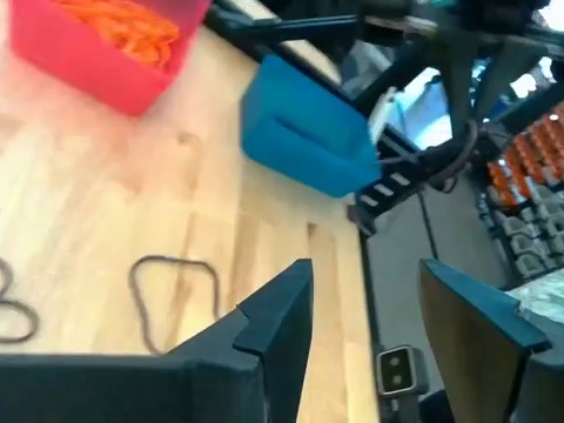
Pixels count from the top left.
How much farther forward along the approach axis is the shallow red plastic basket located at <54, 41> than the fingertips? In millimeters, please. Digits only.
229
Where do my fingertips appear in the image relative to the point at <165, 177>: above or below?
Below.
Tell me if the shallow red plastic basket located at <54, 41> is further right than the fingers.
No.
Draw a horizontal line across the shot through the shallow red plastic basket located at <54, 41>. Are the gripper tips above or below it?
Below.
